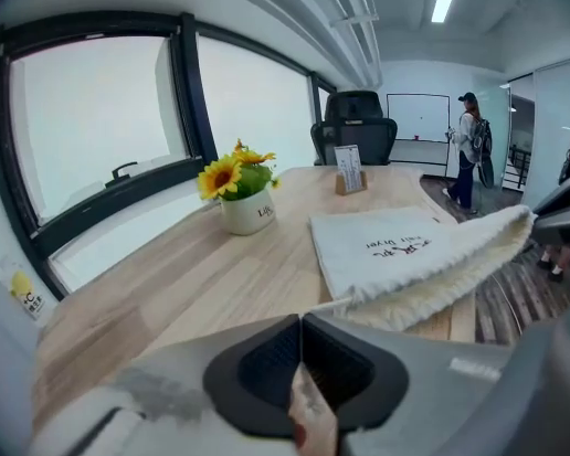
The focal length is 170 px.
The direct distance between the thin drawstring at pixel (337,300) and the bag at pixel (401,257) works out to 11.9 cm.
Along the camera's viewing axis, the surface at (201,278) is 25.6 cm out.
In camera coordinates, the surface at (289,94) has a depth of 140.3 cm.
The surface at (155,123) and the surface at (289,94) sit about 132.2 cm from each other.
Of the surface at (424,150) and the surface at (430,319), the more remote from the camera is the surface at (424,150).
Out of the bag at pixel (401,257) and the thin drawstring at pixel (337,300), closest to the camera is the thin drawstring.
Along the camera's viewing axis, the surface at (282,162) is 146.6 cm out.
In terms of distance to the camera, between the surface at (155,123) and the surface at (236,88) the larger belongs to the surface at (236,88).
